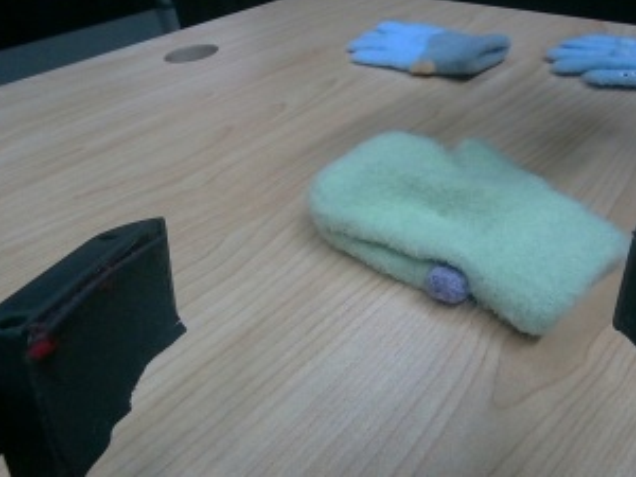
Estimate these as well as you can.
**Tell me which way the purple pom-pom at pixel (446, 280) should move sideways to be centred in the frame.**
Left.

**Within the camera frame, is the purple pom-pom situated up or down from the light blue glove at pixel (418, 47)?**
Down.

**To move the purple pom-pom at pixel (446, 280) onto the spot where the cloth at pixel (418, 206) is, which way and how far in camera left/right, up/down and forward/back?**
Left: 0.7 centimetres, up: 2.6 centimetres and forward: 2.1 centimetres.

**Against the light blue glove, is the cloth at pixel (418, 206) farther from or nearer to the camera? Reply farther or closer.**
Closer.

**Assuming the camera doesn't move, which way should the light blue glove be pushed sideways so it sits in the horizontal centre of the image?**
Left.

